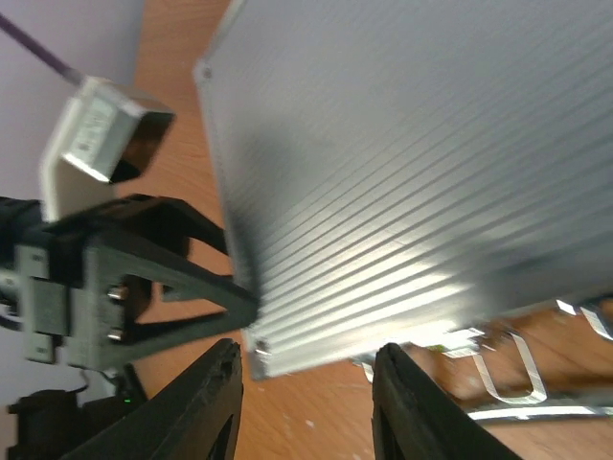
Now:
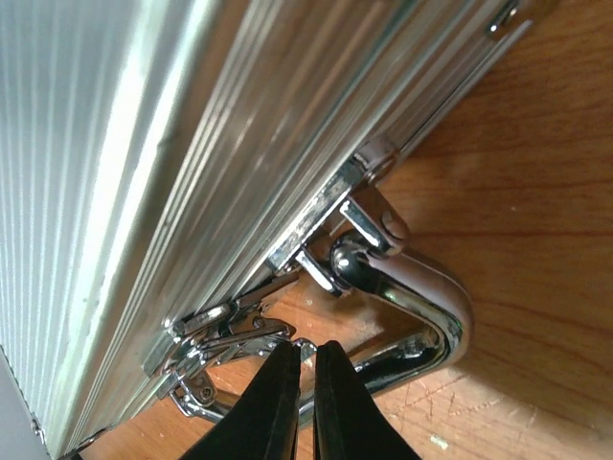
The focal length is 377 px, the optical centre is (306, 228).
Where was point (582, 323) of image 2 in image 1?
out of view
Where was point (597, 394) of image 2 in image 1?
out of view
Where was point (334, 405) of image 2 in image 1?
on the gripper
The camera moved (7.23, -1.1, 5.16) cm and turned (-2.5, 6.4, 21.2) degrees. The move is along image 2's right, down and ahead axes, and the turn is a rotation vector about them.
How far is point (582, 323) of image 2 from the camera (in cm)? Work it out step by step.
In image 1: out of view, so can't triangulate
Estimated depth ≈ 6.9 cm
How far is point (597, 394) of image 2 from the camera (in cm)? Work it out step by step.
In image 1: out of view, so can't triangulate
Estimated depth ≈ 7.0 cm
